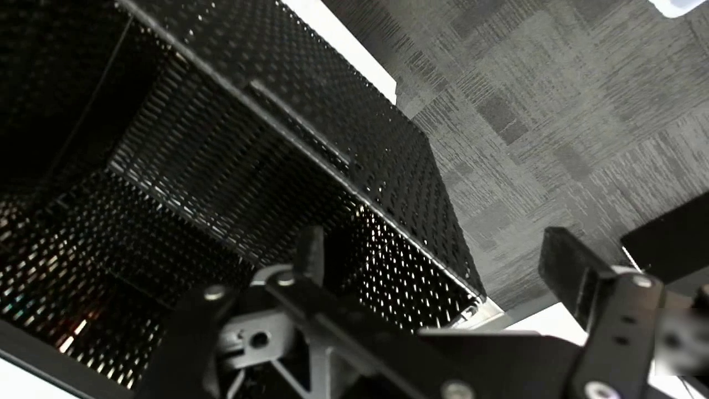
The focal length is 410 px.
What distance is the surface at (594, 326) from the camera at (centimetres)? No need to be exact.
9 centimetres
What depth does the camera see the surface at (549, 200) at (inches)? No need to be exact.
62 inches
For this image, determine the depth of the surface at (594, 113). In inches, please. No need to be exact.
54 inches
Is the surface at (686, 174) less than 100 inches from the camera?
yes
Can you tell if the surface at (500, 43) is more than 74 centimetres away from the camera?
yes
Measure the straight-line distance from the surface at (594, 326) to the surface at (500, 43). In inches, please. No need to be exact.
54 inches
